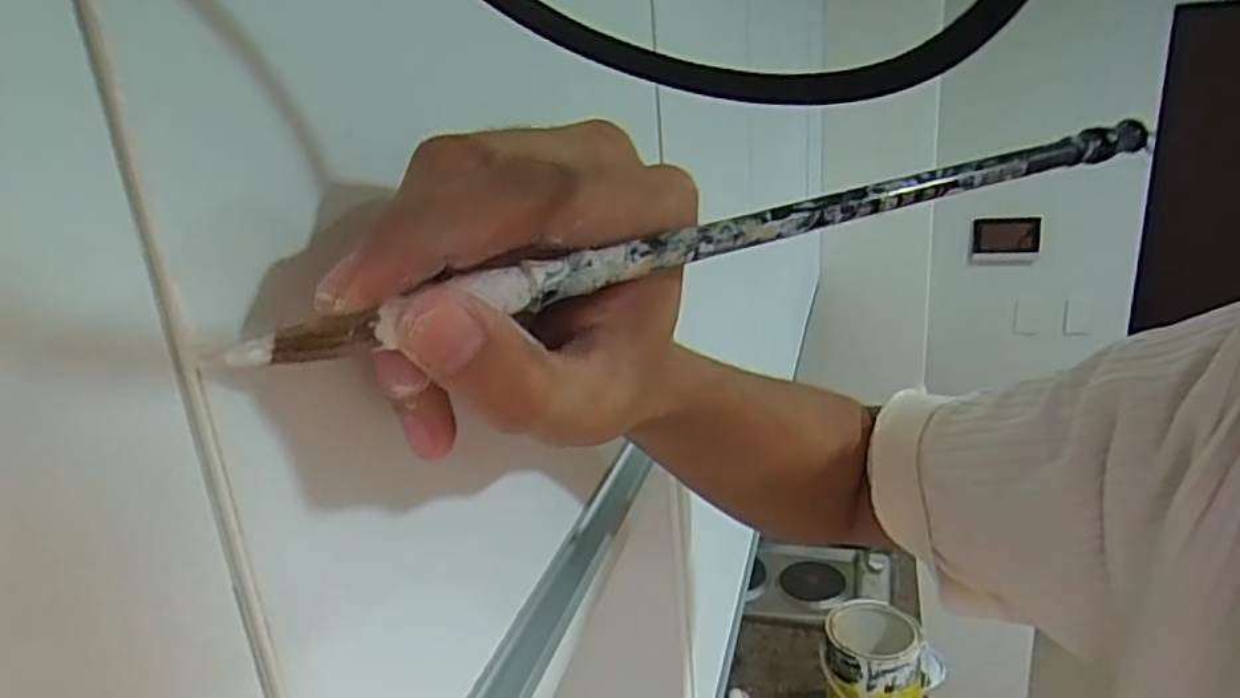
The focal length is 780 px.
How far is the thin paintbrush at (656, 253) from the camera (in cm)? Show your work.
Edge pixels: (222, 366), (1144, 122)
Physical size across the view ≈ 23.4 cm
Size in the image = √((1144 - 222)² + (366 - 122)²) = 954 px
Depth = focal length × physical size / size in the image = 780 × 23.4 / 954 = 19.1 cm
